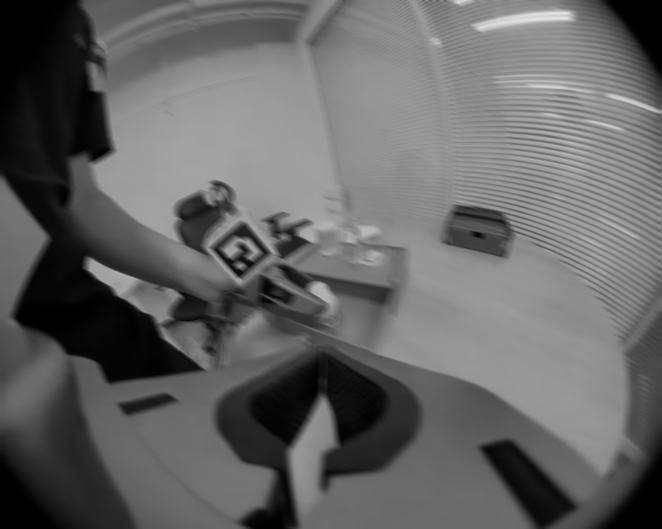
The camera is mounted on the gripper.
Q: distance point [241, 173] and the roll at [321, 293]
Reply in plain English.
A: 158.8 cm or so.
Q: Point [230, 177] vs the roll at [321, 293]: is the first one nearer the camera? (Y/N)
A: N
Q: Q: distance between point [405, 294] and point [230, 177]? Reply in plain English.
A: Just about 167.0 cm.
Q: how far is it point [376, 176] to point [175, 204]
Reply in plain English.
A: 173.2 cm or so.
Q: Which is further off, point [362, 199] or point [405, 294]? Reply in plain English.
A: Point [362, 199] lies farther out.
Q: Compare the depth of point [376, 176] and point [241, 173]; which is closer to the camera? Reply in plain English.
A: The closer one is point [376, 176].
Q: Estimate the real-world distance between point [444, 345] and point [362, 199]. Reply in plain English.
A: They're about 132.3 cm apart.
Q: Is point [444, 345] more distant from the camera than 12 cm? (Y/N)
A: Y
